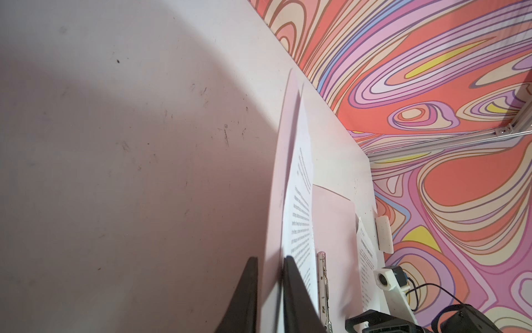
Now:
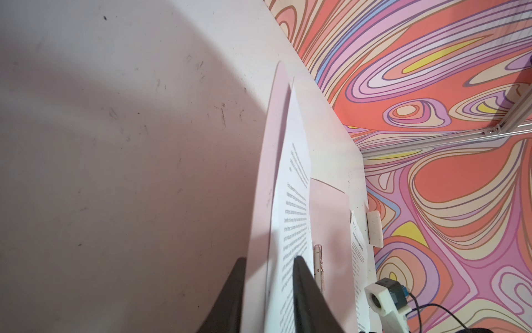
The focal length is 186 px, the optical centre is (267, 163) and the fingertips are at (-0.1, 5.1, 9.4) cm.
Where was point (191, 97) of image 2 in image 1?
[196, 122]
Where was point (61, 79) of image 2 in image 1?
[81, 121]
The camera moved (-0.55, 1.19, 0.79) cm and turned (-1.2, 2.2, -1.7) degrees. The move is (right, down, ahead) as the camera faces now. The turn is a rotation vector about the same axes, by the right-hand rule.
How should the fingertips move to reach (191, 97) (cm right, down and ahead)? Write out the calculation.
Same point in image 1: (196, 122)
Lens distortion: small
With the camera's turn undone = (196, 122) rotated by (1.2, -2.2, 1.7) degrees = (189, 115)
Disparity in y = 115 - 97 = 18 px
Pixels from centre = 115 - 163 = -48 px
Depth = (focal length × move down - pixels from centre × move ahead) / disparity = (186 × 1.19 - (-48) × 0.79) / 18 = (221.34 - (-37.92)) / 18 = 259.26 / 18 = 14.4 cm
Right of the camera ≈ -5.9 cm
Down from the camera ≈ -4.8 cm
From the fingertips = (right, down, depth) - fingertips = (-5.9, -4.8, 14.4) - (-0.1, 5.1, 9.4) = (-5.8, -9.9, 5.0) cm
Between the fingers? no
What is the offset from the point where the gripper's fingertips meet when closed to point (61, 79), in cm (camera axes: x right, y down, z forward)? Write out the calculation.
Same point in image 1: (81, 121)
Lens distortion: small
With the camera's turn undone = (81, 121) rotated by (1.2, -2.2, 1.7) degrees = (67, 109)
Disparity in y = 109 - 79 = 30 px
Pixels from centre = 109 - 163 = -54 px
Depth = (focal length × move down - pixels from centre × move ahead) / disparity = (186 × 1.19 - (-54) × 0.79) / 30 = (221.34 - (-42.66)) / 30 = 264 / 30 = 8.8 cm
Right of the camera ≈ -9.8 cm
Down from the camera ≈ -3.7 cm
From the fingertips = (right, down, depth) - fingertips = (-9.8, -3.7, 8.8) - (-0.1, 5.1, 9.4) = (-9.7, -8.8, -0.6) cm
Between the fingers? no
